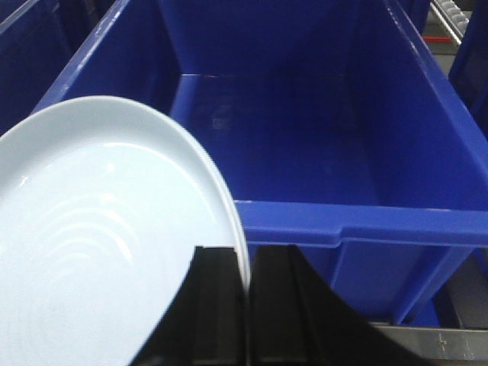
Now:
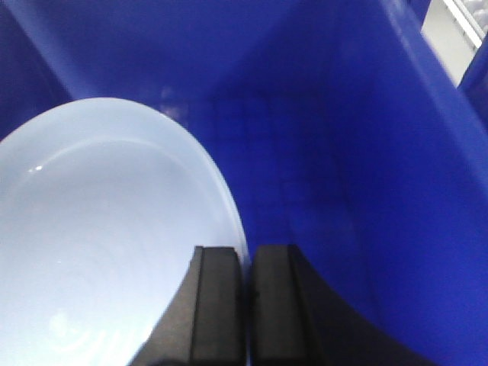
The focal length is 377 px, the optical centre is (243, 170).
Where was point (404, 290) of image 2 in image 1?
[387, 153]
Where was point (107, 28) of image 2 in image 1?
[212, 18]
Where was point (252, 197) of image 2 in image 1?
[295, 127]
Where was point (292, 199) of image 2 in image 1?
[322, 128]
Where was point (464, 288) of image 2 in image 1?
[411, 119]
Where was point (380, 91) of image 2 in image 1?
[379, 44]
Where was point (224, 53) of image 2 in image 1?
[283, 39]
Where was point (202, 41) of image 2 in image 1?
[269, 29]
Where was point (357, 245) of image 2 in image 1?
[364, 152]
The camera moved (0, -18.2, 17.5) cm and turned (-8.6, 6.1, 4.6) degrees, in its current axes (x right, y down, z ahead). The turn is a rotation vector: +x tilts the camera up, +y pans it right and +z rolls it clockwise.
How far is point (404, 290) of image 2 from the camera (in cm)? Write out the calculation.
Match in image 1: (387, 153)
Lens distortion: small
Without the rotation = (387, 153) rotated by (8.6, -6.1, -4.6) degrees = (341, 87)
Disparity in y = 87 - 290 = -203 px
Pixels from centre = 87 - 170 = -83 px
Depth = (focal length * move down - pixels from centre * move ahead) / disparity = (377 * (-18.2) - (-83) * 17.5) / (-203) = (-6861.4 - (-1452.5)) / (-203) = -5408.9 / (-203) = 26.6 cm
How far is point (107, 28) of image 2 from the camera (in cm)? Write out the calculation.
Match in image 1: (212, 18)
Lens distortion: small
Without the rotation = (212, 18) rotated by (8.6, -6.1, -4.6) degrees = (151, -51)
Disparity in y = -51 - 28 = -79 px
Pixels from centre = -51 - 170 = -221 px
Depth = (focal length * move down - pixels from centre * move ahead) / disparity = (377 * (-18.2) - (-221) * 17.5) / (-79) = (-6861.4 - (-3867.5)) / (-79) = -2993.9 / (-79) = 37.9 cm
